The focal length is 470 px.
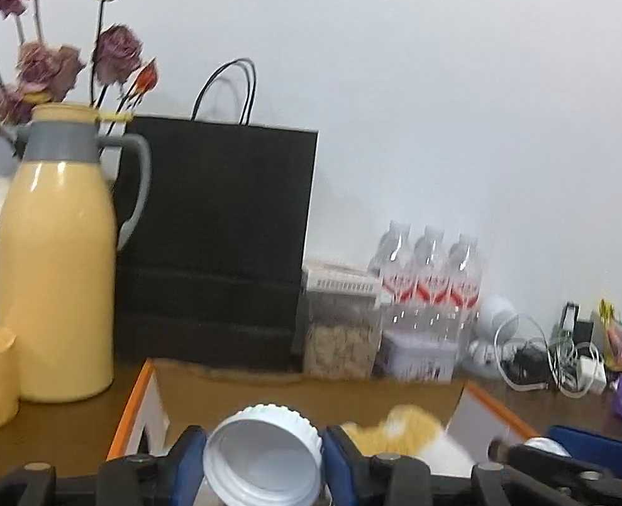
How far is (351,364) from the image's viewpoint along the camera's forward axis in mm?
621

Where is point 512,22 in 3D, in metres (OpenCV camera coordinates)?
(0.381, -0.441, 0.750)

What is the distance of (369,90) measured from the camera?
71.6 centimetres

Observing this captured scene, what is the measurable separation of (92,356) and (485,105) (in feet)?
2.37

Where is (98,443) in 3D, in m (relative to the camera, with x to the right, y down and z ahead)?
(-0.189, 0.166, 0.363)

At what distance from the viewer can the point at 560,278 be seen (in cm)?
82.8

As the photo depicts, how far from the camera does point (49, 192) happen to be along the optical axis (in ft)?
1.35

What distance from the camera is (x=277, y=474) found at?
5.31 inches

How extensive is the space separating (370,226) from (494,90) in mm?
344

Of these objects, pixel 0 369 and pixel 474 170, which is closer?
pixel 0 369

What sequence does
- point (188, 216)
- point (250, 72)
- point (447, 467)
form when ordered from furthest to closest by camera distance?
point (250, 72) > point (188, 216) > point (447, 467)

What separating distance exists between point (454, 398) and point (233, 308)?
297 millimetres

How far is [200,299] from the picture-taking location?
589 millimetres

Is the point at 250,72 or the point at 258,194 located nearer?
the point at 258,194

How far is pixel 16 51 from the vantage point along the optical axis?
59.4cm

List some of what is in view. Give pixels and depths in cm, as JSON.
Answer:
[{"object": "cereal jar", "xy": [341, 342], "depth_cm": 61.6}, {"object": "large white screw cap", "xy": [263, 471], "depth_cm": 13.6}, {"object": "black paper bag", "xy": [212, 241], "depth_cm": 58.9}, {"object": "yellow thermos jug", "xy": [61, 279], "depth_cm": 41.7}]

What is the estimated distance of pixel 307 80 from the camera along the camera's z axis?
2.286ft

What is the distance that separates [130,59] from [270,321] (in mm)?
371
